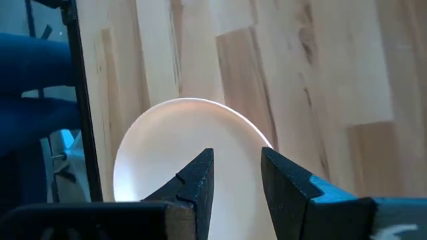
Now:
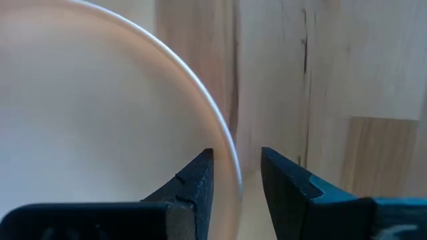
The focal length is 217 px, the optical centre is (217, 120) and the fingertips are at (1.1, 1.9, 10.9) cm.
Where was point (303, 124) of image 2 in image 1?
[318, 138]
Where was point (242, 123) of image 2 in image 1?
[281, 145]
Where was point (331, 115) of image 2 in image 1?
[334, 127]
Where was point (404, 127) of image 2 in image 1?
[386, 127]
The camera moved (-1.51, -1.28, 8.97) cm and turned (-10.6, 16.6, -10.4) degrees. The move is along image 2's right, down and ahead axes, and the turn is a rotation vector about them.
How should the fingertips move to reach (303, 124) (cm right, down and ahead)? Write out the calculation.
Same point in image 1: (318, 138)
Lens distortion: small
Corrected for the turn = (318, 138) rotated by (10.6, -16.6, 10.4) degrees = (248, 109)
Disparity in x = 248 - 303 = -55 px
Pixels from centre = 248 - 217 = 31 px
Depth = (focal length * move right - pixels from centre * move ahead) / disparity = (217 * (-1.51) - 31 * 8.97) / (-55) = (-327.67 - 278.07) / (-55) = -605.74 / (-55) = 11.0 cm
Right of the camera = (x - centre x) * depth / focal length = (303 - 217) * 11.0 / 217 = 4.4 cm
Down from the camera = (y - centre y) * depth / focal length = (124 - 120) * 11.0 / 217 = 0.2 cm
Offset = (right, down, depth) - fingertips = (4.4, 0.2, 11.0) - (1.1, 1.9, 10.9) = (3.3, -1.7, 0.1) cm
Would the fingertips close on that exact spot? maybe
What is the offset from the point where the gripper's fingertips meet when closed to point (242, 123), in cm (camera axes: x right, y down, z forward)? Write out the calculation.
Same point in image 1: (281, 145)
Lens distortion: small
Corrected for the turn = (281, 145) rotated by (10.6, -16.6, 10.4) degrees = (215, 110)
Disparity in x = 215 - 242 = -27 px
Pixels from centre = 215 - 217 = -2 px
Depth = (focal length * move right - pixels from centre * move ahead) / disparity = (217 * (-1.51) - (-2) * 8.97) / (-27) = (-327.67 - (-17.94)) / (-27) = -309.73 / (-27) = 11.5 cm
Right of the camera = (x - centre x) * depth / focal length = (242 - 217) * 11.5 / 217 = 1.3 cm
Down from the camera = (y - centre y) * depth / focal length = (123 - 120) * 11.5 / 217 = 0.2 cm
Offset = (right, down, depth) - fingertips = (1.3, 0.2, 11.5) - (1.1, 1.9, 10.9) = (0.2, -1.7, 0.6) cm
Would the fingertips close on that exact spot? maybe
